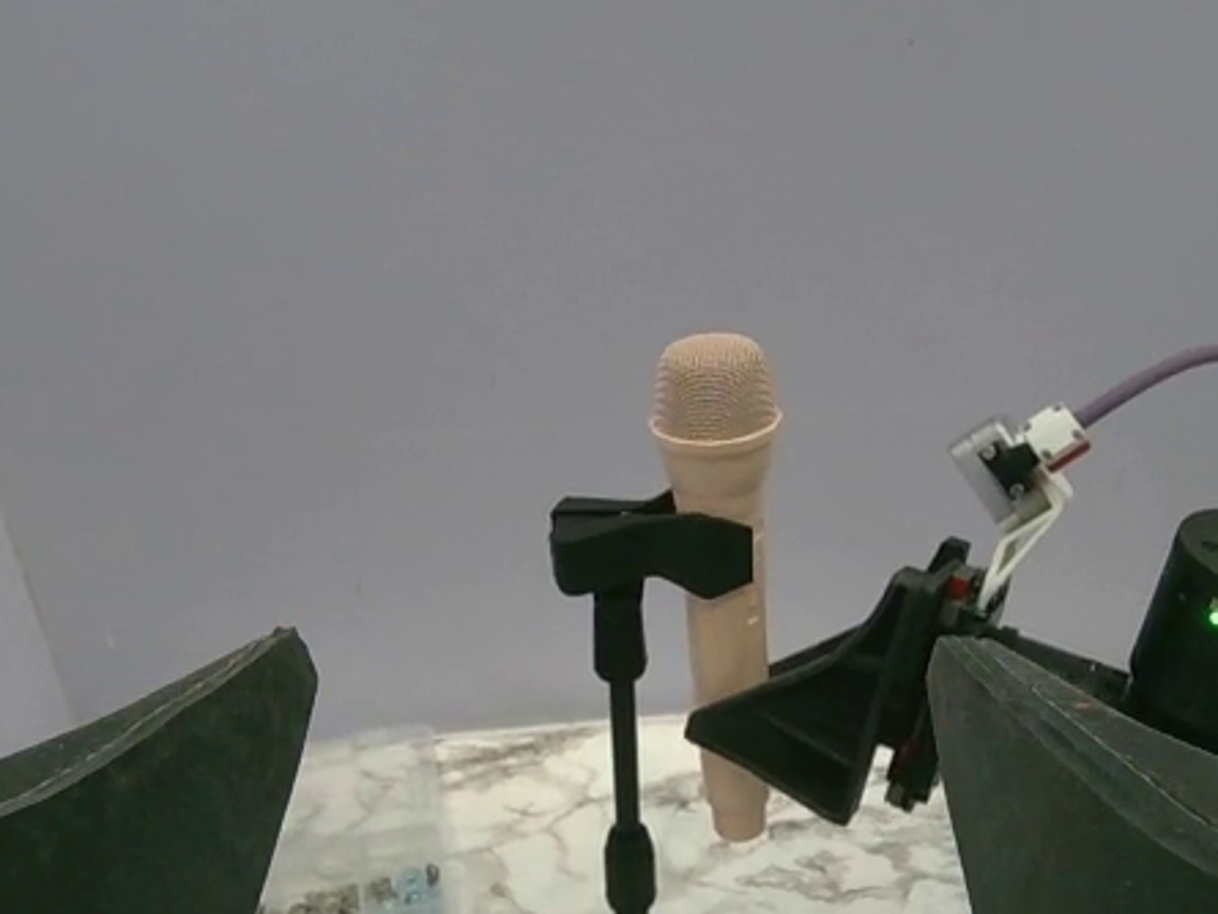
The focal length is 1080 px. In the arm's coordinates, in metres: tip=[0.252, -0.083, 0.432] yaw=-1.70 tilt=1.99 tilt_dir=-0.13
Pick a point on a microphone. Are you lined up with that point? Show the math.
Microphone: pixel (715, 417)
Where the gripper would land if lowered vertically: below the image
Gap right in the image ≈ 0.021 m
Gap up in the image ≈ 0.237 m
Image right, in the arm's axes = (cos(yaw), sin(yaw)) = (cos(-1.70), sin(-1.70)) = (-0.129, -0.992)
Image up, in the arm's axes = (-sin(yaw), cos(yaw)) = (0.992, -0.129)
Move = gap right × image right + gap up × image up = 0.021 × (-0.129, -0.992) + 0.237 × (0.992, -0.129) = (0.232, -0.051) m
Target = tip + move = (0.252, -0.083) + (0.232, -0.051) = (0.484, -0.134) m
Length of the move = √(0.232² + (-0.051)²) = 0.238 m
Lined up (within 0.02 m)? 0.238 ≥ 0.02, so no
